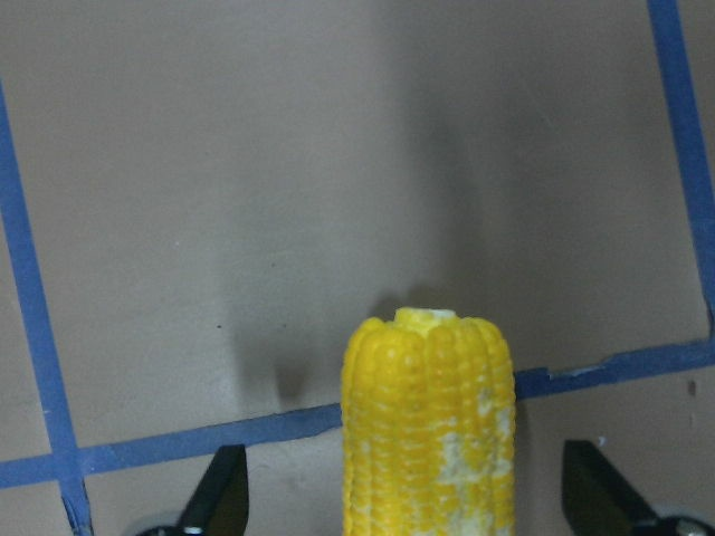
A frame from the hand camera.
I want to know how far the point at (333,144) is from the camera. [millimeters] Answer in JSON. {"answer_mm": 182}
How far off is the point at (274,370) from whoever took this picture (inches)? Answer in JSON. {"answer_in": 7.2}
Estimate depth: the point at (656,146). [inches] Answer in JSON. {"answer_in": 7.0}
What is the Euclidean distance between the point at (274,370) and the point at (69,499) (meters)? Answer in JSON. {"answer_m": 0.089}
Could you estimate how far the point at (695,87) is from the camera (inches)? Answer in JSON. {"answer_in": 7.0}
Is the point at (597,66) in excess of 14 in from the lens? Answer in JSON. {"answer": false}
